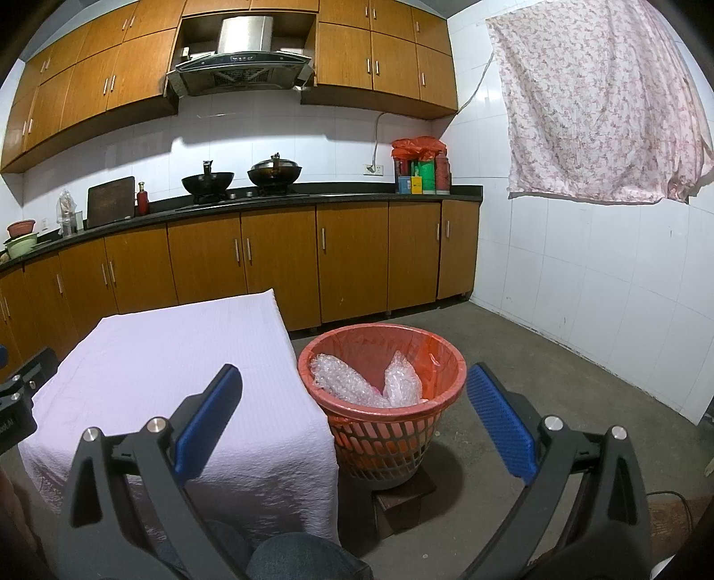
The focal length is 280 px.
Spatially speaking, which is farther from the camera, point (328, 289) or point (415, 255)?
point (415, 255)

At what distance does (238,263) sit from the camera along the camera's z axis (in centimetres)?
125.2

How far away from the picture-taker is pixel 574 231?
1094mm

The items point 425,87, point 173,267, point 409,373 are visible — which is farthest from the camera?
point 425,87

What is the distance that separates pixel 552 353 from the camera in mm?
1203

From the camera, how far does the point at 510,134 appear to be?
1.310 m

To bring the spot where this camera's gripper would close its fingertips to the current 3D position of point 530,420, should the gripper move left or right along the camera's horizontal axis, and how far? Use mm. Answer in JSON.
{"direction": "right", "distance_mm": 58}

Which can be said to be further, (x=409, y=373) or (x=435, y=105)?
(x=435, y=105)

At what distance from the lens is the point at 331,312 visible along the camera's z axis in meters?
1.533

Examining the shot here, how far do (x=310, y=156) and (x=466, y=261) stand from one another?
132.0cm

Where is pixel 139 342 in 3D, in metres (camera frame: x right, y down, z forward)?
(-0.480, 0.114, 0.463)

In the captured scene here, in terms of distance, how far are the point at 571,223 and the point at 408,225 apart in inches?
38.09

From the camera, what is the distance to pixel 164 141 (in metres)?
1.303

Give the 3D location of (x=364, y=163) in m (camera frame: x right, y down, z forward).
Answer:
(0.067, -0.958, 1.907)

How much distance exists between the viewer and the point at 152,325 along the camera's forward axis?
53.9 cm

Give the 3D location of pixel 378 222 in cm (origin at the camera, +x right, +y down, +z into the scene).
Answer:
(12.8, -37.8, 147.6)

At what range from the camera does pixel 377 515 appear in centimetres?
46.2

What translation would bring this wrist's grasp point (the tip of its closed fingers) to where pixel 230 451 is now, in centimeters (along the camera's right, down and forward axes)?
(-14.7, 15.1, 12.6)

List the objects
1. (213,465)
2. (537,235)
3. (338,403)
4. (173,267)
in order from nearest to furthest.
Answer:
1. (213,465)
2. (338,403)
3. (173,267)
4. (537,235)

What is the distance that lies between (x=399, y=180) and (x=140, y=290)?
1.803m

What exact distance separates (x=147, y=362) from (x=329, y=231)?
111.2cm

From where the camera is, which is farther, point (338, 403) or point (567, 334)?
point (567, 334)

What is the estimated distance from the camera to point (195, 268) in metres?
1.173

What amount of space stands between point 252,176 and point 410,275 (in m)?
1.114

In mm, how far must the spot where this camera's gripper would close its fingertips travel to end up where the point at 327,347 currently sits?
401

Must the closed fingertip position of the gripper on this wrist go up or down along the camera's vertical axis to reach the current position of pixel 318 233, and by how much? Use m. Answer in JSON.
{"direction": "up", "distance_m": 0.331}
